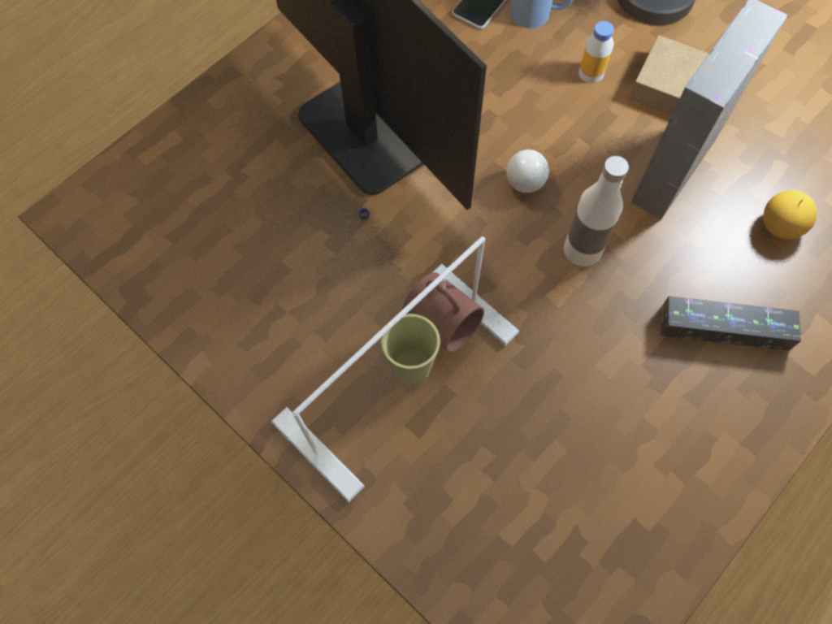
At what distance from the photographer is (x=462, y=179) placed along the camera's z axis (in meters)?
1.114

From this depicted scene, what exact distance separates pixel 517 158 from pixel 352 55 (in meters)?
0.301

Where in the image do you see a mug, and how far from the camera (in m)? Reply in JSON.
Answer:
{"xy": [447, 311], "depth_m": 1.041}

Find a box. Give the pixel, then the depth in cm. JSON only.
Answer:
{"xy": [730, 323], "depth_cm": 113.0}

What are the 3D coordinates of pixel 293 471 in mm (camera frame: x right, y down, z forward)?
(-171, 223, 1090)

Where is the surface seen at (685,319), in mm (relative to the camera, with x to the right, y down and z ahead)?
(391, 11, 1133)

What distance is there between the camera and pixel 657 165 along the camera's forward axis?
3.766 feet

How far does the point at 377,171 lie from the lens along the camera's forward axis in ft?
4.175

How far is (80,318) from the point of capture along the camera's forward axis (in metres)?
2.170

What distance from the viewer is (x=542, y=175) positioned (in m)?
1.219

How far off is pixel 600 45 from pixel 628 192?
0.246m

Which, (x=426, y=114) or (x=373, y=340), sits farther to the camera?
(x=426, y=114)

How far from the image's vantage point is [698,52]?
132.0 centimetres

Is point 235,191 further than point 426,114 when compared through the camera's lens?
Yes

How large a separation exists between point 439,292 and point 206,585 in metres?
1.233

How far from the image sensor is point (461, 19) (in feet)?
4.609

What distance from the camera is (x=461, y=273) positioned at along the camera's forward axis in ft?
3.969

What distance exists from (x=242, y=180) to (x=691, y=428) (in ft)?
2.605

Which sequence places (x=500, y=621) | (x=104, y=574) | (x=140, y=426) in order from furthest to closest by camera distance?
(x=140, y=426), (x=104, y=574), (x=500, y=621)
